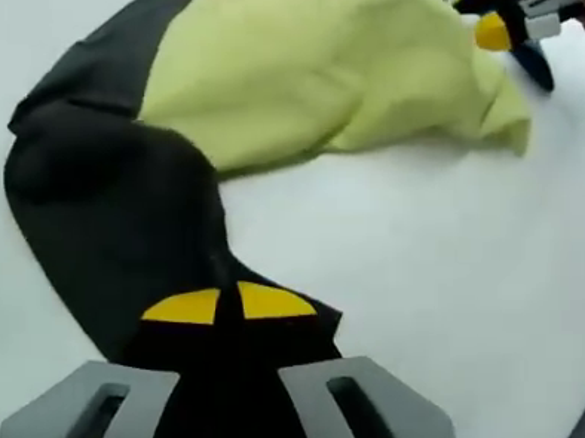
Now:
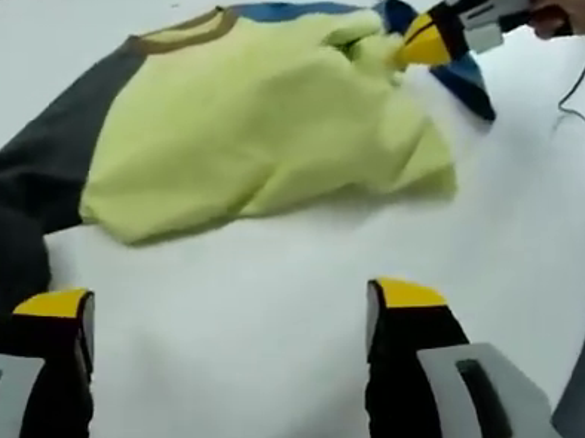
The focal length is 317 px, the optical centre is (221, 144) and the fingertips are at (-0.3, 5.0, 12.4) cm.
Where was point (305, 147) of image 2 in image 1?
[393, 83]
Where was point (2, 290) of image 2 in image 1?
[57, 216]
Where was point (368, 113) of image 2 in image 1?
[461, 53]
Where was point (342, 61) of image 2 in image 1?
out of view
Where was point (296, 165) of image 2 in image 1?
[384, 101]
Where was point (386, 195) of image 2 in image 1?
[470, 141]
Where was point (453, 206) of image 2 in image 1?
[525, 163]
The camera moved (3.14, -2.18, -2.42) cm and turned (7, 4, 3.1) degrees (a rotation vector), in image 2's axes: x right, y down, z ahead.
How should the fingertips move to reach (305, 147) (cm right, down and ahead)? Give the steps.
In image 1: (393, 83)
Lens distortion: too large to triangulate
Depth by eye ≈ 17.4 cm
Right of the camera = (x - centre x) × depth / focal length = (305 - 221) × 17.4 / 317 = 4.6 cm
Down from the camera = (y - centre y) × depth / focal length = (147 - 144) × 17.4 / 317 = 0.2 cm
Offset = (right, down, depth) - fingertips = (4.6, 0.2, 17.4) - (-0.3, 5.0, 12.4) = (4.9, -4.8, 5.0) cm
Between the fingers? no
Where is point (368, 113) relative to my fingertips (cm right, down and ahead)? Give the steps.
In image 1: (461, 53)
Lens distortion: too large to triangulate
Depth by eye ≈ 15.9 cm
Right of the camera ≈ 8.0 cm
Down from the camera ≈ -1.7 cm
Offset = (right, down, depth) - fingertips = (8.0, -1.7, 15.9) - (-0.3, 5.0, 12.4) = (8.3, -6.7, 3.5) cm
Between the fingers? no
